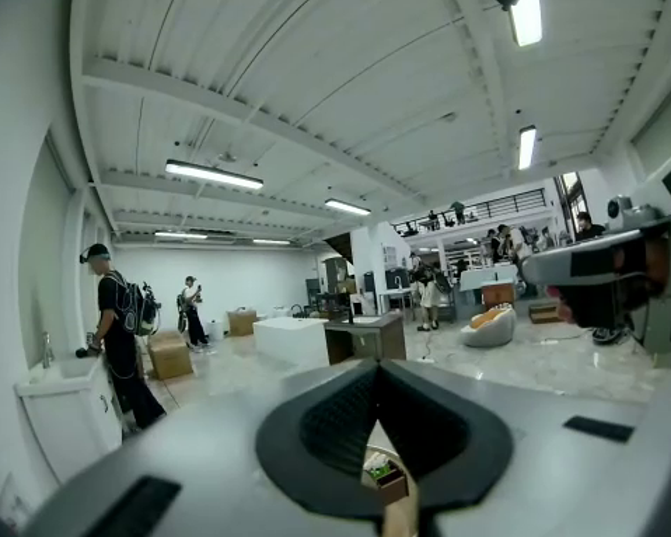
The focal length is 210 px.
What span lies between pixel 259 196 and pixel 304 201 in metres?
0.959

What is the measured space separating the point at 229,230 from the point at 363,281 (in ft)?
12.359

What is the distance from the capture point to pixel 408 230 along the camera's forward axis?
19.819 feet

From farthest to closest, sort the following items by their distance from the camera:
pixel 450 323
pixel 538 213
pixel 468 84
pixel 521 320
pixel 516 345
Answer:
1. pixel 538 213
2. pixel 450 323
3. pixel 521 320
4. pixel 516 345
5. pixel 468 84

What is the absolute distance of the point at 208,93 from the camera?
1420 millimetres

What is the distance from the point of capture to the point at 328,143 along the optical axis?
248.3cm

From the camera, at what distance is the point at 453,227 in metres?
5.475

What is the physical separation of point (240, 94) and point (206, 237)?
4654mm

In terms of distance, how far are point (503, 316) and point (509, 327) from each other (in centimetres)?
19.8

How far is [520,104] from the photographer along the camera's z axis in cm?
146.8

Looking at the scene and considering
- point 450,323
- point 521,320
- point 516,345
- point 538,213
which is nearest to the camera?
point 516,345

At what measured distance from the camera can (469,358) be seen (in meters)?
2.377

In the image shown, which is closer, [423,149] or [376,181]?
[423,149]

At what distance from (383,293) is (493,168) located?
13.084 feet

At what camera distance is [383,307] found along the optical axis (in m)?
5.536

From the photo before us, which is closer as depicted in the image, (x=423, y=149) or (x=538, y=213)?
(x=423, y=149)

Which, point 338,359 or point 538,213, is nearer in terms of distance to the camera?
point 338,359

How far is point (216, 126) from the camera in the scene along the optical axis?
76.27 inches

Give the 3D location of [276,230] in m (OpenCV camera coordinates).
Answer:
(-1.669, -1.046, 5.925)

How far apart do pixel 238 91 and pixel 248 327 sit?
6.082 meters

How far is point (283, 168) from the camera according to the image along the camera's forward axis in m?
3.055

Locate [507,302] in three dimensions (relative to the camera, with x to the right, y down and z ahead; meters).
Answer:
(3.265, 0.711, 3.226)

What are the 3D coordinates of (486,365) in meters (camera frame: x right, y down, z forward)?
(1.784, 1.229, 2.055)
